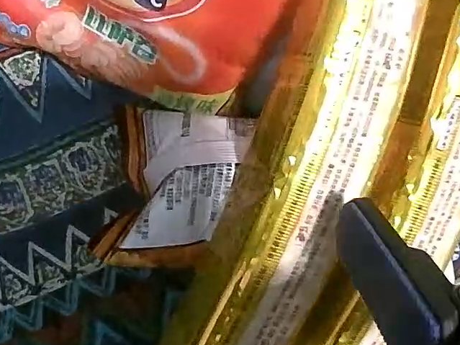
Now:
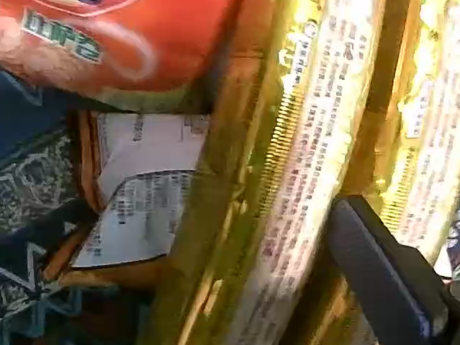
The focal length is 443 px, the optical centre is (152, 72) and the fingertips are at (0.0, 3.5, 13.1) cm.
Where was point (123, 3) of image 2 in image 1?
[183, 12]
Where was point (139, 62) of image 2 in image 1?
[191, 66]
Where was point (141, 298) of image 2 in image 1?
[172, 283]
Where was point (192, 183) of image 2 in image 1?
[235, 177]
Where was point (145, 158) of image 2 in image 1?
[193, 151]
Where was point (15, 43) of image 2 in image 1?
[74, 38]
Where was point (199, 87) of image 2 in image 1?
[241, 94]
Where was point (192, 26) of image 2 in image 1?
[242, 38]
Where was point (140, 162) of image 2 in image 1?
[188, 155]
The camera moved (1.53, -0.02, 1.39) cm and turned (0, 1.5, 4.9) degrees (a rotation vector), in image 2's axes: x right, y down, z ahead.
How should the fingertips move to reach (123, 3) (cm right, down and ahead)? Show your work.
Match in image 1: (183, 12)
Lens distortion: small
Without the rotation = (183, 12) rotated by (0, -1.5, -4.9) degrees = (166, 10)
Parallax in x = 166 - 123 = 43 px
Pixels from centre = 166 - 152 = 14 px
Depth = (focal length * move right - pixels from centre * move ahead) / parallax = (443 * 1.53 - 14 * 1.39) / 43 = (677.79 - 19.46) / 43 = 658.33 / 43 = 15.3 cm
Right of the camera = (x - centre x) * depth / focal length = (123 - 152) * 15.3 / 443 = -1.0 cm
Down from the camera = (y - centre y) * depth / focal length = (3 - 72) * 15.3 / 443 = -2.4 cm
Offset = (right, down, depth) - fingertips = (-1.0, -2.4, 15.3) - (0.0, 3.5, 13.1) = (-1.0, -5.9, 2.2) cm
Between the fingers? no
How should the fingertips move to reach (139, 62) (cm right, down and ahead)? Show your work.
Match in image 1: (191, 66)
Lens distortion: small
Without the rotation = (191, 66) rotated by (0, -1.5, -4.9) degrees = (179, 63)
Parallax in x = 179 - 139 = 40 px
Pixels from centre = 179 - 152 = 27 px
Depth = (focal length * move right - pixels from centre * move ahead) / parallax = (443 * 1.53 - 27 * 1.39) / 40 = (677.79 - 37.53) / 40 = 640.26 / 40 = 16.0 cm
Right of the camera = (x - centre x) * depth / focal length = (139 - 152) * 16.0 / 443 = -0.5 cm
Down from the camera = (y - centre y) * depth / focal length = (62 - 72) * 16.0 / 443 = -0.4 cm
Offset = (right, down, depth) - fingertips = (-0.5, -0.4, 16.0) - (0.0, 3.5, 13.1) = (-0.5, -3.9, 2.9) cm
Between the fingers? no
